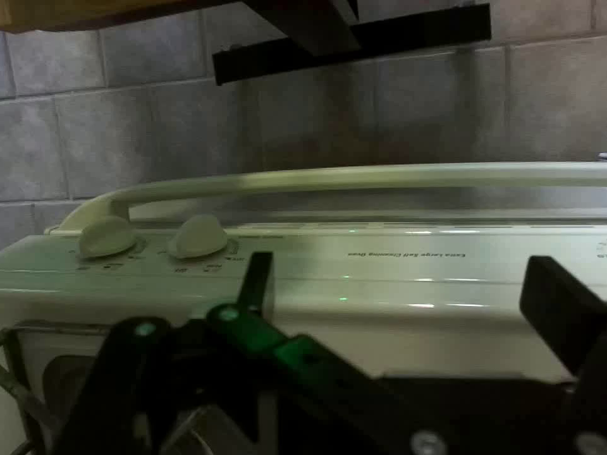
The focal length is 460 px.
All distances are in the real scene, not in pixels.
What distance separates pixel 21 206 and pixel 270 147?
2.787 ft

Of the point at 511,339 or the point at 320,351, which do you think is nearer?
the point at 320,351

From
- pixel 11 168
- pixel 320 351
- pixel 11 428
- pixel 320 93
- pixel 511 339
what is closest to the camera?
pixel 320 351

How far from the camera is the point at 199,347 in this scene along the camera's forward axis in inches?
4.40

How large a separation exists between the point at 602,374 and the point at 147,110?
4.241 ft

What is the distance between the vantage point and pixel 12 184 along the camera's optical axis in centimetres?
143.4

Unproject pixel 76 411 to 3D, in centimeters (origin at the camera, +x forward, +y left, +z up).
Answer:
(8.5, 4.1, -3.3)

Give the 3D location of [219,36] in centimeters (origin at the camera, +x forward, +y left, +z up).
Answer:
(114.6, 20.7, 46.9)

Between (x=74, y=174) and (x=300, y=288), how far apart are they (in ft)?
4.090

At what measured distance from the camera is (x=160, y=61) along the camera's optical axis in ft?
3.937

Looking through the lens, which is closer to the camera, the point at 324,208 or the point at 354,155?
the point at 324,208

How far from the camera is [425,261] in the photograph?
34.2 cm

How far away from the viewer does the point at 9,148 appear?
140.0 cm

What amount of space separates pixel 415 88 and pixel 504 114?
0.663 ft

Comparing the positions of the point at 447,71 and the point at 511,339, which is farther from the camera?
the point at 447,71

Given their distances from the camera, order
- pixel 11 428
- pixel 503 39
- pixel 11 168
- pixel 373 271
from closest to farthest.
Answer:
pixel 373 271
pixel 11 428
pixel 503 39
pixel 11 168

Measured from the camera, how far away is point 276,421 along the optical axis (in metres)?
0.099

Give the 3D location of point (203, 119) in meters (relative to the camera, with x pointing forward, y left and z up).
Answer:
(1.203, 0.257, 0.280)

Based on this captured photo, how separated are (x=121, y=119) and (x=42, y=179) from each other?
13.75 inches

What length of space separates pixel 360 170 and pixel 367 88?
71.2 centimetres

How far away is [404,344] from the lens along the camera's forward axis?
0.299 meters

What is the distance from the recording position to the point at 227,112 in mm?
1181

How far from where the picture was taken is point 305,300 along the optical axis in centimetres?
31.1
